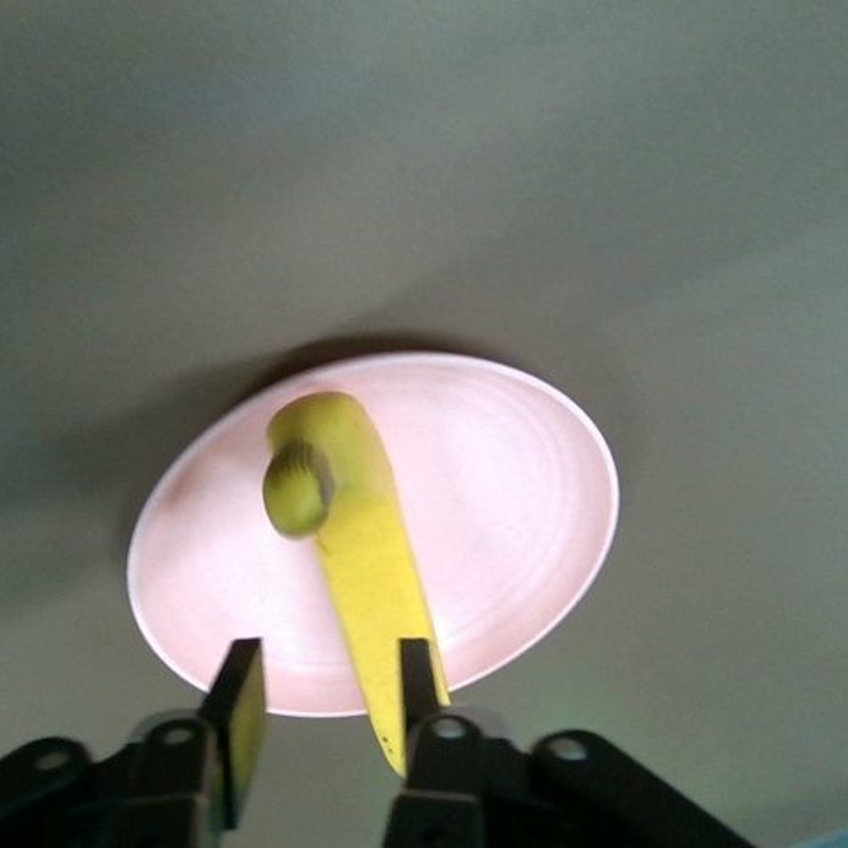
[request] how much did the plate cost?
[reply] can't tell from the photo
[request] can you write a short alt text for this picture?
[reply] a robot gripper reaches toward a yellow banana resting on a pink plate.
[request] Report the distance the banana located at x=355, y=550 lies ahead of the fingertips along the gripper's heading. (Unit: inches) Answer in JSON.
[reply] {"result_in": 2.7}
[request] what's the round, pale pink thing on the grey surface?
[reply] a plate
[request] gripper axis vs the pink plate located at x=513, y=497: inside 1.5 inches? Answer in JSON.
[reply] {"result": false}
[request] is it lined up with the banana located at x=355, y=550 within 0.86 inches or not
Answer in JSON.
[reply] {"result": true}
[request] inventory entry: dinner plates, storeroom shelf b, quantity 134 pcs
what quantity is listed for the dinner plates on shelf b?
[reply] 134 pcs
